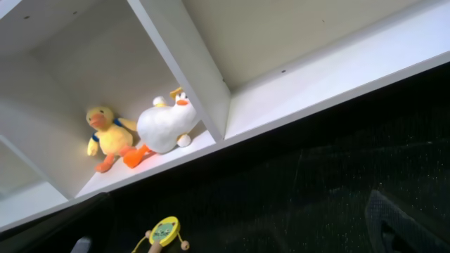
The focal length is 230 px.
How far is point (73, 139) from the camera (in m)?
0.471
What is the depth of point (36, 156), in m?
0.395
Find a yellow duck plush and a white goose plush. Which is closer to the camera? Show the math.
Yellow duck plush: at (111, 136), depth ≈ 47.3 cm
White goose plush: at (166, 122), depth ≈ 35.2 cm
Compare the depths: 35.2 < 47.3
Closer: white goose plush
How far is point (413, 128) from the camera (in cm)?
29.5
